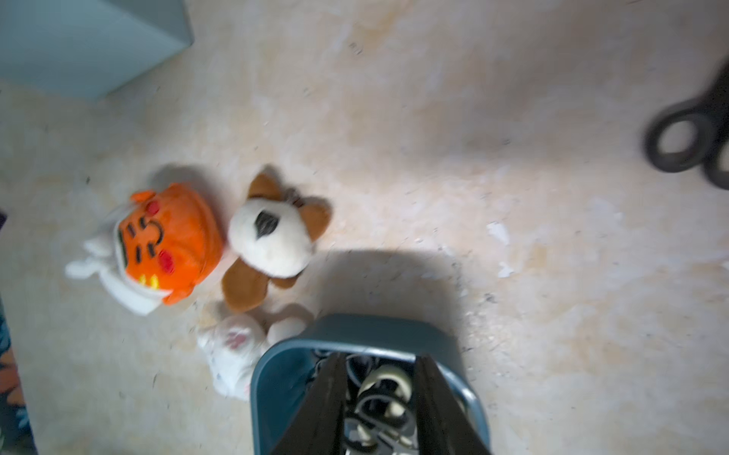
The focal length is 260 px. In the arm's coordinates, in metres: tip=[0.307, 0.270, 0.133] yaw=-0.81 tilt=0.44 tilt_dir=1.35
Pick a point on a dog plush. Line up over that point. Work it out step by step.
Dog plush: at (274, 231)
Going straight down, the gripper lands at: (406, 274)
Gap right in the image ≈ -0.097 m
Gap up in the image ≈ 0.034 m
Image right, in the arm's axes = (cos(yaw), sin(yaw)) = (cos(-0.81), sin(-0.81)) = (0.689, -0.724)
Image up, in the arm's axes = (-sin(yaw), cos(yaw)) = (0.724, 0.689)
Move = gap right × image right + gap up × image up = -0.097 × (0.689, -0.724) + 0.034 × (0.724, 0.689) = (-0.042, 0.094) m
Goal = tip + move = (0.307, 0.270) + (-0.042, 0.094) = (0.265, 0.364) m
Distance to move = √((-0.042)² + 0.094²) = 0.103 m
Lined up before the move (within 0.02 m)? 0.103 ≥ 0.02, so no
